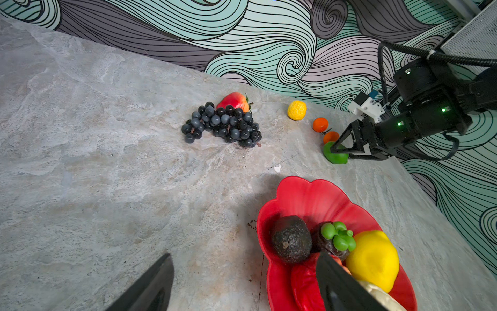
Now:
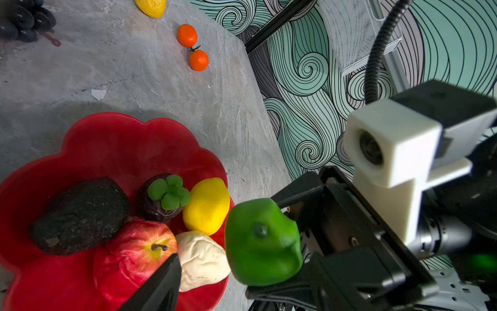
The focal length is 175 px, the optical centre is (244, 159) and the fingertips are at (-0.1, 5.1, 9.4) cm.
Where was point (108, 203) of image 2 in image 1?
[304, 230]
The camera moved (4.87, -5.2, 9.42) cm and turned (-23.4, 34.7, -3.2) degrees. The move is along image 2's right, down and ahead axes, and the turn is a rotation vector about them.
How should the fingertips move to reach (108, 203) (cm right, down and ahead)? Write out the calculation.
In image 1: (304, 230)
Lens distortion: small
Without the rotation = (304, 230) rotated by (23.4, -34.7, 3.2) degrees = (191, 153)
Shift in x = 191 − 108 = 83 px
Pixels from centre = 191 − 244 = -53 px
Depth = (focal length × move right − pixels from centre × move ahead) / shift = (175 × 4.87 − (-53) × 9.42) / 83 = (852.25 − (-499.26)) / 83 = 1351.51 / 83 = 16.3 cm
Right of the camera ≈ -12.7 cm
Down from the camera ≈ 3.8 cm
Offset = (right, down, depth) − fingertips = (-12.7, 3.8, 16.3) − (-0.1, 5.1, 9.4) = (-12.6, -1.3, 6.9) cm
Between the fingers? no
